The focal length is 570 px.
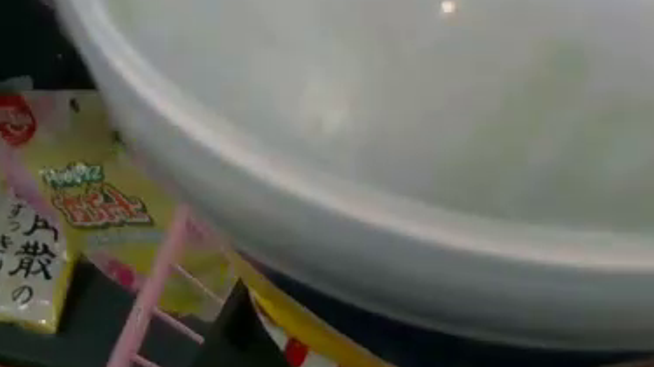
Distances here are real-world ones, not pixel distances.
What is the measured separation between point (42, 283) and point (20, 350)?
0.057 meters

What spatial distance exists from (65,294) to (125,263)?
131mm

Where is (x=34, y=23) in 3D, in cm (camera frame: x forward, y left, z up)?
(59.7, 28.0, 15.4)

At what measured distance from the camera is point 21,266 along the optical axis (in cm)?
53.0

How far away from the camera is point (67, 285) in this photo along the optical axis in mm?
515

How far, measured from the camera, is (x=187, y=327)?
460 millimetres

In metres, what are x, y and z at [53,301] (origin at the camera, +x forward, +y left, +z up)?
(0.508, 0.226, -0.100)

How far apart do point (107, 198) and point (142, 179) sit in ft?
0.103

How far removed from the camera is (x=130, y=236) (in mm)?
391

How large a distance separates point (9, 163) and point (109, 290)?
160mm

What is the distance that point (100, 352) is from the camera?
0.484m

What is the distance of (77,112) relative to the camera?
1.194 feet

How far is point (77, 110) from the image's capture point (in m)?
0.364

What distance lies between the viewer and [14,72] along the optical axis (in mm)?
684

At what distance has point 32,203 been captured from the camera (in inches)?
16.35

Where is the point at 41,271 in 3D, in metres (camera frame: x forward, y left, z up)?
(0.523, 0.243, -0.077)
